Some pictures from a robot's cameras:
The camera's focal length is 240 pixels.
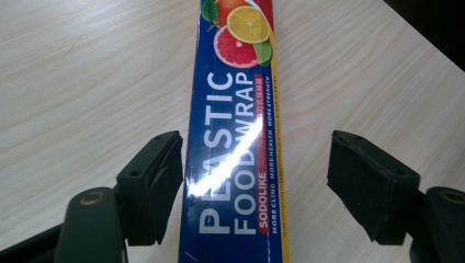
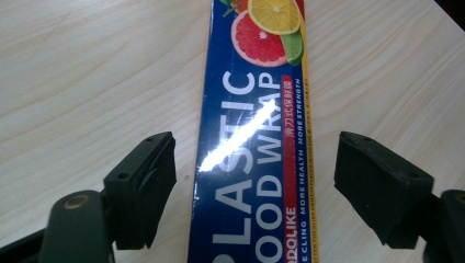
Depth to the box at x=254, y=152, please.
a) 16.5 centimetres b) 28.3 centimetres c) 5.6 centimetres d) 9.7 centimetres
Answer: d)
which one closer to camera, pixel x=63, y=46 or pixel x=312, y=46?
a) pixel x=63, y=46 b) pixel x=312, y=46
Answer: a)
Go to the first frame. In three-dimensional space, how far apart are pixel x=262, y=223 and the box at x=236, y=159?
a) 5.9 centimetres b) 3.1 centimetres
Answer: b)
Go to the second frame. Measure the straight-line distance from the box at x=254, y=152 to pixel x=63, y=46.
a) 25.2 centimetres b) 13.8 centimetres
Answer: b)
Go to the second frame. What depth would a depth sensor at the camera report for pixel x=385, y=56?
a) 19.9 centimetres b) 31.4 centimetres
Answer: a)
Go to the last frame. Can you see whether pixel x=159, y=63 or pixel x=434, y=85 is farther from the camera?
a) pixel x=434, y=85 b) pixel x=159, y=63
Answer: a)
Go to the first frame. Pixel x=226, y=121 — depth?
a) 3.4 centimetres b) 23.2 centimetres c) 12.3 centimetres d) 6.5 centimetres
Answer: c)
